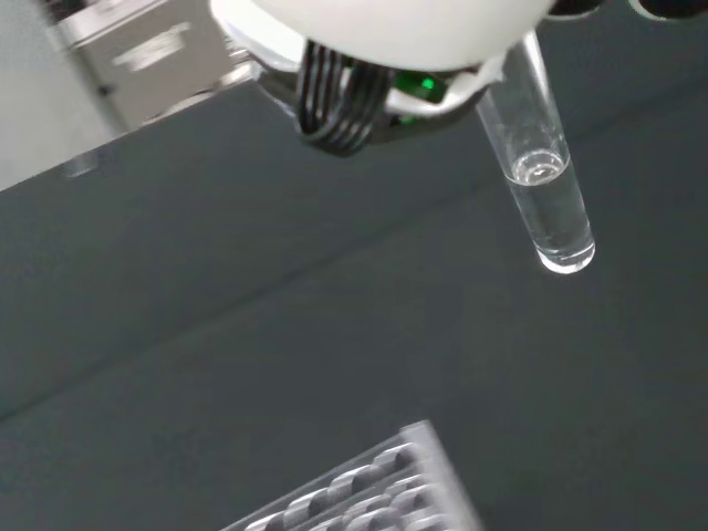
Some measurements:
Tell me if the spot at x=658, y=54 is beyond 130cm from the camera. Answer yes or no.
No
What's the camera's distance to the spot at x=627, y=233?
~50.3cm
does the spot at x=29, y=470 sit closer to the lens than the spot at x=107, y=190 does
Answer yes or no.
Yes
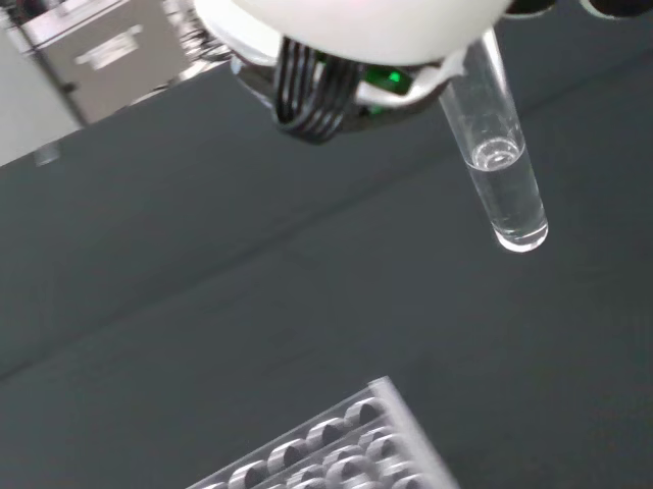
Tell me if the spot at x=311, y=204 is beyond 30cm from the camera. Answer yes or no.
Yes
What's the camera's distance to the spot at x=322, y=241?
~53.8cm
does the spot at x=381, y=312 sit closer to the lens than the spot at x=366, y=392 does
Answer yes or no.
No
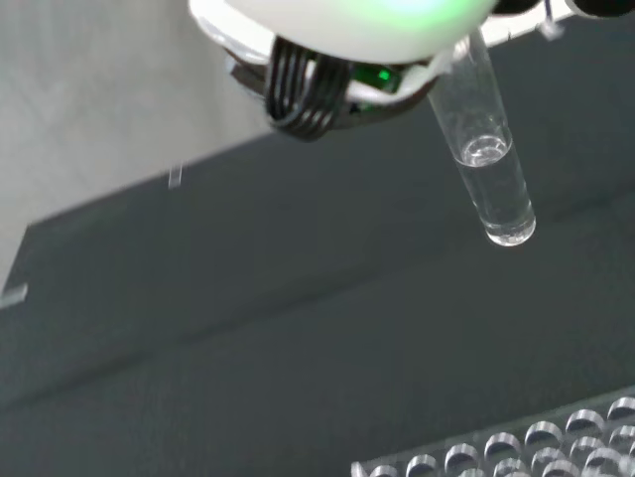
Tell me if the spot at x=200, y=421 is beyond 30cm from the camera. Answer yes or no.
Yes
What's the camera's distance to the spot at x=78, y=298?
~70.7cm
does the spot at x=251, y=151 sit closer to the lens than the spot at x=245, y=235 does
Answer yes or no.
No
